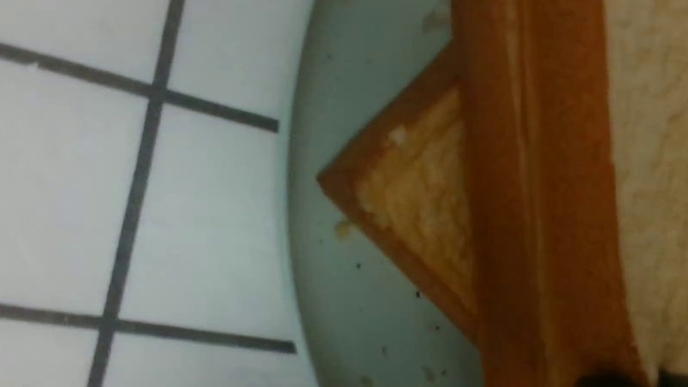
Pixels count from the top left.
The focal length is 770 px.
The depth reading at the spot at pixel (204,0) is 14 cm.
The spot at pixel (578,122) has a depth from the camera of 11 cm.
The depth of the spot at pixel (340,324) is 14 cm.
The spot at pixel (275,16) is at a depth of 15 cm.
